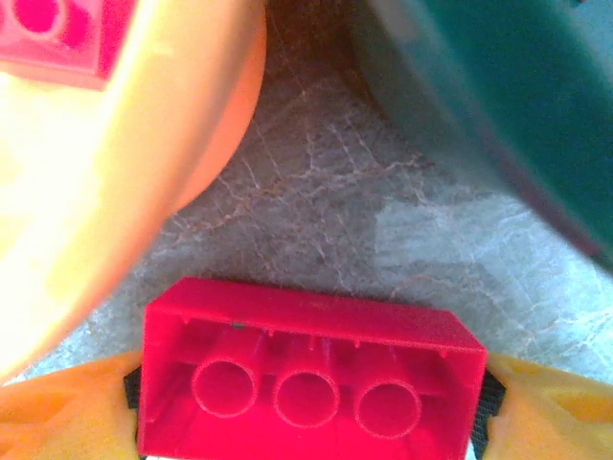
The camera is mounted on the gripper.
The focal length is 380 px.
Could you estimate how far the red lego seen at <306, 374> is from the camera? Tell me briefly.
The red lego seen at <306, 374> sits about 7.3 cm away.

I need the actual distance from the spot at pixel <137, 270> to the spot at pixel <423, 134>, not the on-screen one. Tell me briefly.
I'd say 7.5 cm.

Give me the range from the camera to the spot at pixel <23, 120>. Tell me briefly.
Approximately 8.5 cm.

